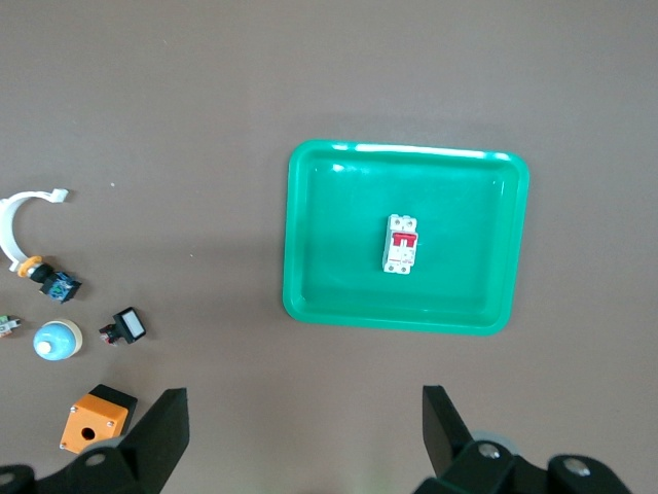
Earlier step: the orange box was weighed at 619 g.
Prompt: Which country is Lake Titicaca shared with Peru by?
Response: Lake Titicaca is shared by Peru and Bolivia.

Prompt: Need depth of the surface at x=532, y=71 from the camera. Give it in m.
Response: around 0.540m

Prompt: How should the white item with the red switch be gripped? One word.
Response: Gently

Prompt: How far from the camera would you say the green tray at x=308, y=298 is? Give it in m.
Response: around 0.610m

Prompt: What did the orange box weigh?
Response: The orange box weighed 619 g.

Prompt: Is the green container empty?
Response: No, it has one white and red item in it.

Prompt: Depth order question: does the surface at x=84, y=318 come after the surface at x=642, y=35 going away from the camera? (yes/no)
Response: yes

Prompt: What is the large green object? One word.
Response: Tray

